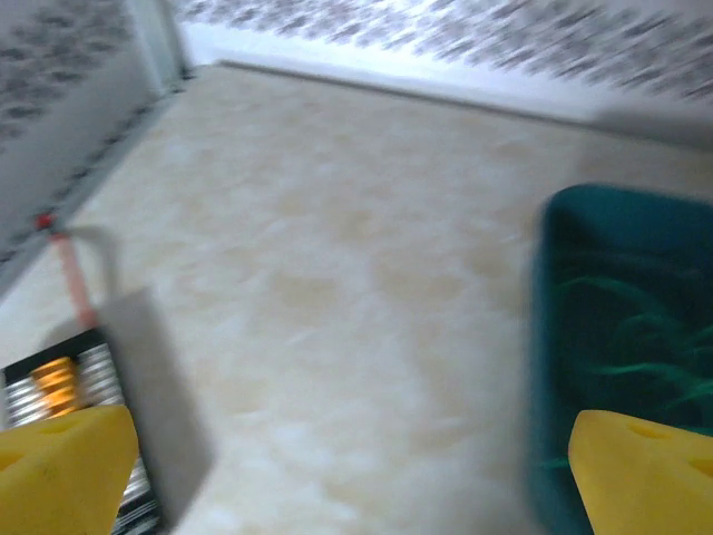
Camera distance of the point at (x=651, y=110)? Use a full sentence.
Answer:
Relative to the camera, the point at (x=651, y=110) sits at a depth of 44.4 centimetres.
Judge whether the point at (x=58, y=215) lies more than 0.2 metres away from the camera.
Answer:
yes
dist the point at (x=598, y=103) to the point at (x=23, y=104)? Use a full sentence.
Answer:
The point at (x=23, y=104) lies at a distance from the point at (x=598, y=103) of about 55.4 centimetres.
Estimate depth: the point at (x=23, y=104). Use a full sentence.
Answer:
The distance between the lens and the point at (x=23, y=104) is 38.6 centimetres.
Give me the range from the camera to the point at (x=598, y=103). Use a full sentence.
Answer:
The point at (x=598, y=103) is at a depth of 45.2 centimetres.
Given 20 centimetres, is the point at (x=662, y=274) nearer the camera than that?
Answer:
no
